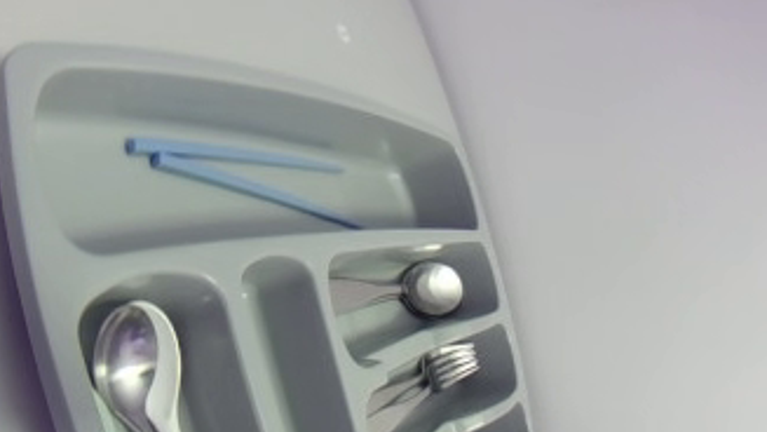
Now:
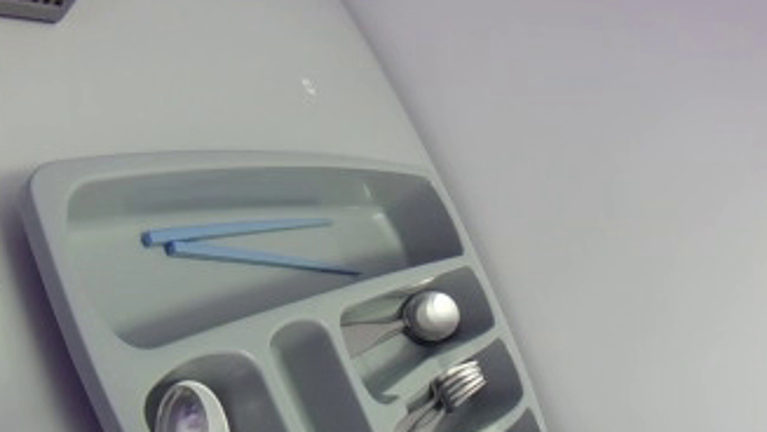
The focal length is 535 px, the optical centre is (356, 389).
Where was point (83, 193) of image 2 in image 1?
[62, 80]
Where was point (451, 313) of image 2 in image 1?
[454, 289]
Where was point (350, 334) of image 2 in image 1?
[339, 288]
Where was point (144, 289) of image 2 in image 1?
[113, 196]
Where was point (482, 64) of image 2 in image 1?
[528, 47]
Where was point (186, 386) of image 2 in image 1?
[138, 306]
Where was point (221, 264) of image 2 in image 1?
[210, 187]
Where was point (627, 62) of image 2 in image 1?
[678, 71]
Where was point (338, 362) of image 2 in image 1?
[318, 310]
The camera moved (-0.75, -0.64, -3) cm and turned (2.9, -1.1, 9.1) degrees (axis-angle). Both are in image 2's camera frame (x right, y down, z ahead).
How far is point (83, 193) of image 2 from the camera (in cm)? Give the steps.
Same point in image 1: (62, 80)
Lens distortion: too large to triangulate
Depth by eye ≈ 17.9 cm
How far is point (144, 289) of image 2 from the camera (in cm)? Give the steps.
Same point in image 1: (113, 196)
Lens distortion: too large to triangulate
Depth by eye ≈ 22.5 cm
